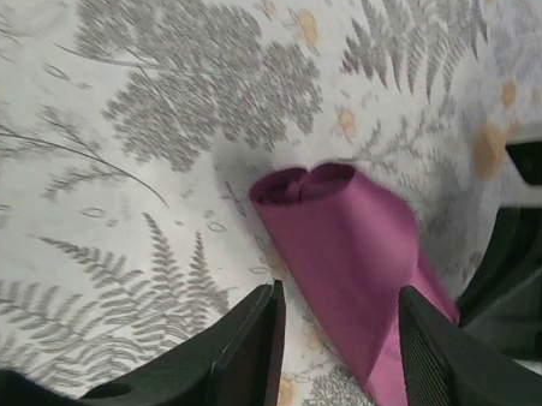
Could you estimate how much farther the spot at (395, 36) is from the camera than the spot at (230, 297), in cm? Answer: 5.5 centimeters.
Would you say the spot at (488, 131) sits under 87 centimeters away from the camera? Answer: Yes.
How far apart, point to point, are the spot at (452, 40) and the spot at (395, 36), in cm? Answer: 6.0 centimeters.
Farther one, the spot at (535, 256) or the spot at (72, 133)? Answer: The spot at (535, 256).
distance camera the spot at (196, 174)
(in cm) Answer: 26.1 centimeters.
